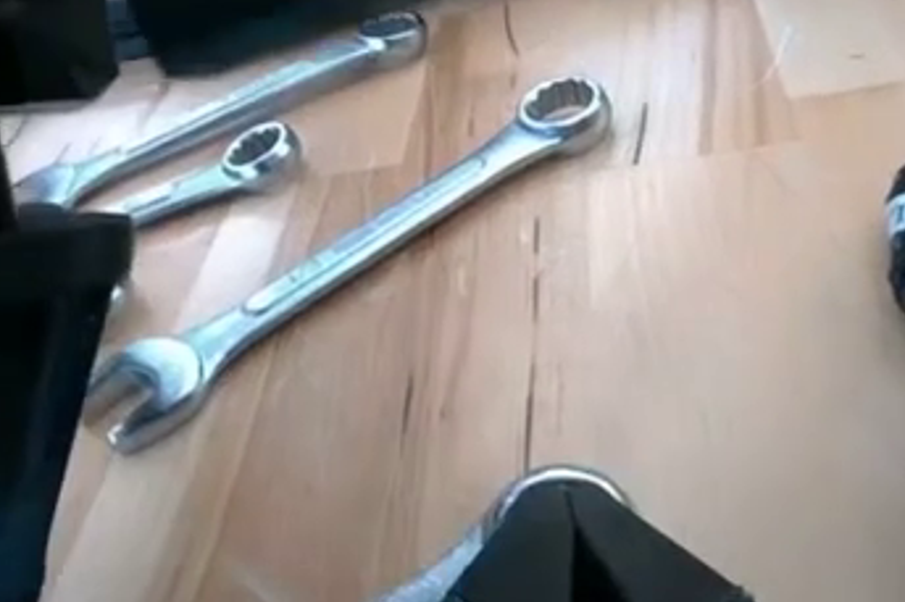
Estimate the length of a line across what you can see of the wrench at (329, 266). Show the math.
Real size ≈ 12.9 cm
Opposite edges: (144, 390), (599, 87)
Apparent size = √((599 - 144)² + (390 - 87)²) = 547 px
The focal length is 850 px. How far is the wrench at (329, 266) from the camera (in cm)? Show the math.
Distance from the camera = focal length · real size / apparent size = 850 · 12.9 / 547 = 20.0 cm
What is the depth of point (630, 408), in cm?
15.3
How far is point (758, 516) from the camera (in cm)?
13.3
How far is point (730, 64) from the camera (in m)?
0.22
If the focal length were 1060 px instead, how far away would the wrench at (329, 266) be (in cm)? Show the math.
Distance from the camera = focal length · real size / apparent size = 1060 · 12.9 / 547 = 25.0 cm
